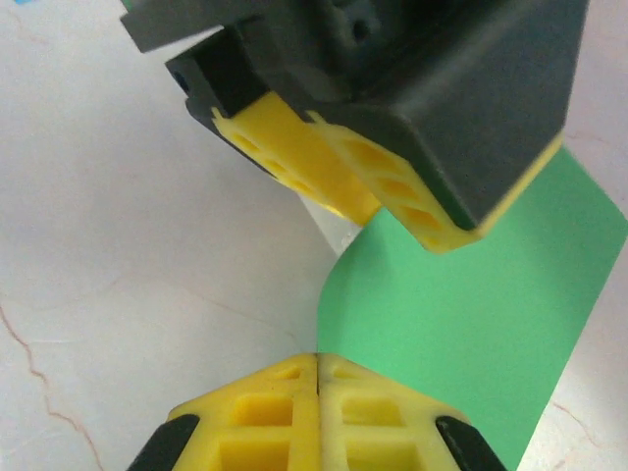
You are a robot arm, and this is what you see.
<question>Which is nearer to us in this shot, pixel (x=257, y=101) or pixel (x=236, y=278)?</question>
<answer>pixel (x=257, y=101)</answer>
<question>Which is nearer to us in this shot, pixel (x=256, y=122) or pixel (x=14, y=254)?</question>
<answer>pixel (x=256, y=122)</answer>
<question>Which is nearer to us in this shot, pixel (x=439, y=383) or pixel (x=143, y=432)?</question>
<answer>pixel (x=143, y=432)</answer>
<question>Is pixel (x=169, y=360) more than 30 centimetres from where the picture was taken? Write 1 for yes and 0 for no.</question>
<answer>0</answer>
<question>Can you measure pixel (x=14, y=254) to pixel (x=143, y=432), in centimetres? A rough figure will do. Leave out the unit.</question>
<answer>7</answer>
<question>I want to know how far pixel (x=439, y=383) is from pixel (x=257, y=101). Answer in centimetres. A rough figure will do. Leave out the unit.</question>
<answer>12</answer>
